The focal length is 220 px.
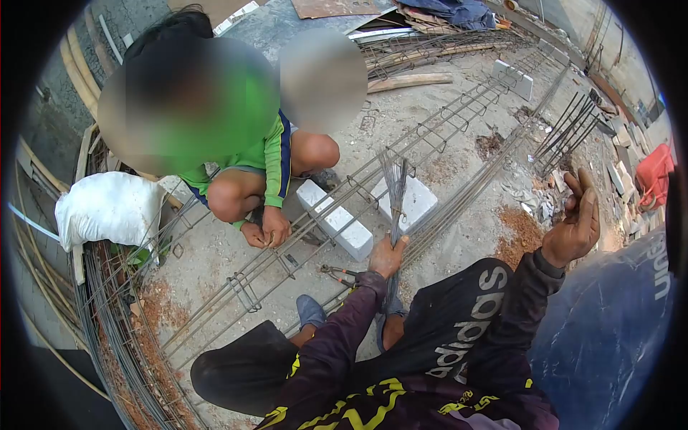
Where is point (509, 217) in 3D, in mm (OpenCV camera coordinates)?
(695, -16, 760)

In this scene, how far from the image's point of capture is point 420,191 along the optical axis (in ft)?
2.80

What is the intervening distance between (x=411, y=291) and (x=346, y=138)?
810mm

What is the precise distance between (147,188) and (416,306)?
53.38 inches

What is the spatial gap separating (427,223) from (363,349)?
0.54 meters

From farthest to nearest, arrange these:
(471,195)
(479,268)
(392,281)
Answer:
(471,195), (392,281), (479,268)

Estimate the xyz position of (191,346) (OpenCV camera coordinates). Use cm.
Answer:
(-75.8, 61.2, 74.1)

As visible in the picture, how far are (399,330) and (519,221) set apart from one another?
0.70 m

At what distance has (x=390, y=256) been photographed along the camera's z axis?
0.48 m

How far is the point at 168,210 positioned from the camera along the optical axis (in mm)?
1110

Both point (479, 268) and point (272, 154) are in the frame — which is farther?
point (272, 154)

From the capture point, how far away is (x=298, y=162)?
66.8 cm

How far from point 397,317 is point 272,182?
56.4 cm

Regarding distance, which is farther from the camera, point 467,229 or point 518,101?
point 518,101

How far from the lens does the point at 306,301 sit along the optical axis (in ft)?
2.49

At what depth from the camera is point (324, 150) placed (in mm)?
610

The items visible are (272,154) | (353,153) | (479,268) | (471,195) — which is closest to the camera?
(479,268)

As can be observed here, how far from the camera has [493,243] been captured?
0.71m

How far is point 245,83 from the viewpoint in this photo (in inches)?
16.75

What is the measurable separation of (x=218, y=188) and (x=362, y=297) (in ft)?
1.51

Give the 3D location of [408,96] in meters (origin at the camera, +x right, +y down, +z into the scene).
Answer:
(0.387, -0.787, 1.197)

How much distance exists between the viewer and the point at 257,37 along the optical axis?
1112mm

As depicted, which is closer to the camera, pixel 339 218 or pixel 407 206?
pixel 339 218
